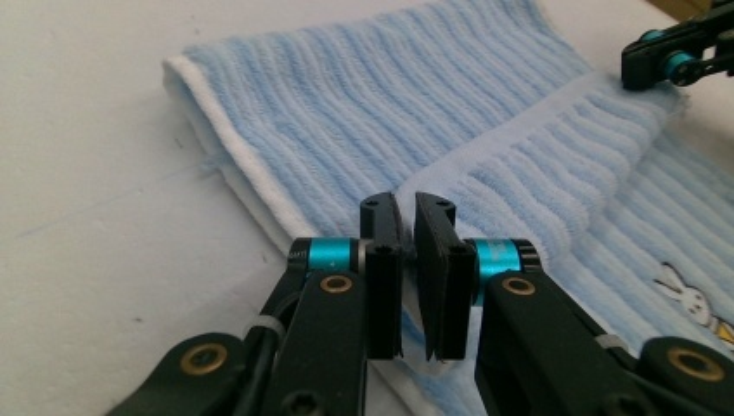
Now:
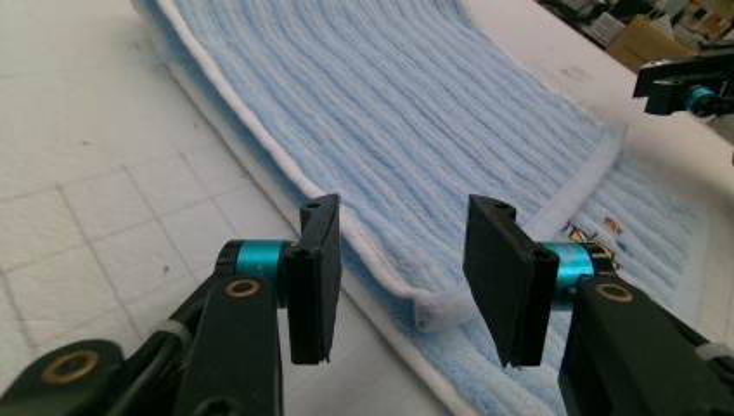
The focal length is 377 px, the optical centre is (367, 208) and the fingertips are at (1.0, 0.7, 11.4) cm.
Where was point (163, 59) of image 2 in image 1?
[215, 164]
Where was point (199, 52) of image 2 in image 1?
[238, 147]
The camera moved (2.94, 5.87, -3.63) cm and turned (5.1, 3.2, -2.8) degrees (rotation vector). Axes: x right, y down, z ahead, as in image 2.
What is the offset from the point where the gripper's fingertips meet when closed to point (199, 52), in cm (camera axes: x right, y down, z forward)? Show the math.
In image 1: (238, 147)
Lens distortion: small
Corrected for the turn = (238, 147) rotated by (-5.1, -3.2, 2.8) degrees = (218, 173)
Parallax in y = 173 − 52 = 121 px
Pixels from centre = 173 − 208 = -35 px
Depth = (focal length × move down − pixels from centre × move ahead) / parallax = (377 × 5.87 − (-35) × (-3.63)) / 121 = (2212.99 − 127.05) / 121 = 2085.94 / 121 = 17.2 cm
Right of the camera = (x − centre x) × depth / focal length = (199 − 367) × 17.2 / 377 = -7.7 cm
Down from the camera = (y − centre y) × depth / focal length = (52 − 208) × 17.2 / 377 = -7.1 cm
From the fingertips = (right, down, depth) − fingertips = (-7.7, -7.1, 17.2) − (1.0, 0.7, 11.4) = (-8.7, -7.8, 5.8) cm
Between the fingers? no
